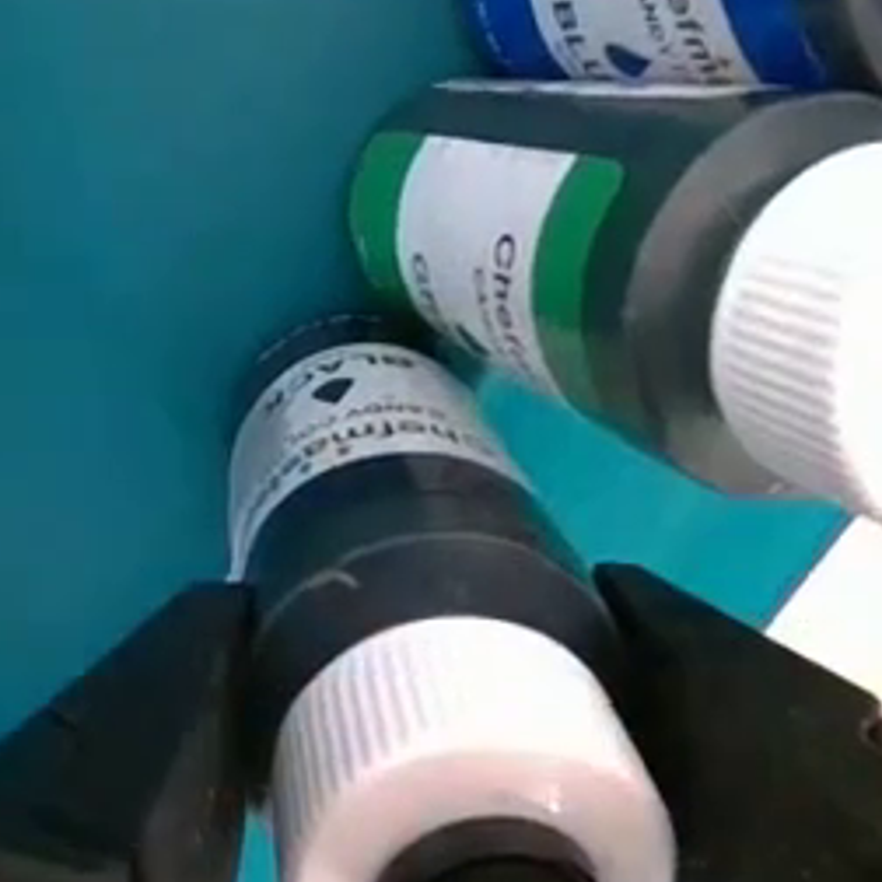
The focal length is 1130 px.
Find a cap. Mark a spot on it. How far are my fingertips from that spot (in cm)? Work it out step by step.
Where the fingertips would meet: at (426, 605), depth: about 10.9 cm
Cap: at (453, 726), depth: about 7.1 cm
Forward = object depth - fingertip depth = 7.1 - 10.9 = -3.8 cm
Right of the fingertips: about -0.2 cm
Down from the fingertips: about 0.1 cm
Total distance = sqrt(forward^2 + right^2 + down^2) = sqrt((-3.8)^2 + (-0.2)^2 + 0.1^2) = 3.8 cm
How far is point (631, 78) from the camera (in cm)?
10.3
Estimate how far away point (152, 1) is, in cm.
12.8
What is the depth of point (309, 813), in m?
0.07
